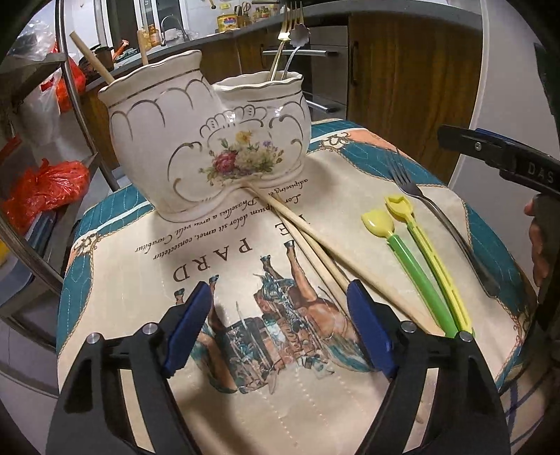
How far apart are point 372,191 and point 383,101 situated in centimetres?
46.9

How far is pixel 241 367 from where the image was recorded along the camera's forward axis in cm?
10.0

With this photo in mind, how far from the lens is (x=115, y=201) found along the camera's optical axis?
206mm

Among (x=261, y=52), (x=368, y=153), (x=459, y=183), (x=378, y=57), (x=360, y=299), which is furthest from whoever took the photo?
(x=261, y=52)

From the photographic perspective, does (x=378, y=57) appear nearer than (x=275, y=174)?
No

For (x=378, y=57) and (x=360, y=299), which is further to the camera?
(x=378, y=57)

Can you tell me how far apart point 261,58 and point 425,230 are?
1214mm

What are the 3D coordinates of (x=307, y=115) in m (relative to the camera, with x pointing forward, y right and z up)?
(0.169, 0.024, 0.097)

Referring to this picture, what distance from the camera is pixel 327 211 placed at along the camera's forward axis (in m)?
0.18

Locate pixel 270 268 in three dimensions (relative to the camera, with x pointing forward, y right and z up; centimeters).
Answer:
(14.3, -0.6, -2.8)

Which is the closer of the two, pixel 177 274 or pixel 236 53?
pixel 177 274

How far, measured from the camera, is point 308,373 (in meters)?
0.10

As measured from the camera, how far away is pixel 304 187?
0.656 ft

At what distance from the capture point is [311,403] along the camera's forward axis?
8.3 cm

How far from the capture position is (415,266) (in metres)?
0.13

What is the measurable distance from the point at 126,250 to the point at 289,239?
0.480 feet

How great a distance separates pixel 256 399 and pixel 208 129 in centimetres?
16.9

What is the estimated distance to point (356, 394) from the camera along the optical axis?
0.08m

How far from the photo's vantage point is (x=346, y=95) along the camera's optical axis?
588mm

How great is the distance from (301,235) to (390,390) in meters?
0.12

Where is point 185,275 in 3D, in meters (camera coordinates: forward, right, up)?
(0.143, -0.068, -0.034)

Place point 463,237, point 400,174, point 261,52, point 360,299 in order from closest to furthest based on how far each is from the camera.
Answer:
point 360,299 < point 463,237 < point 400,174 < point 261,52

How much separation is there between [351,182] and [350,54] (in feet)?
1.83
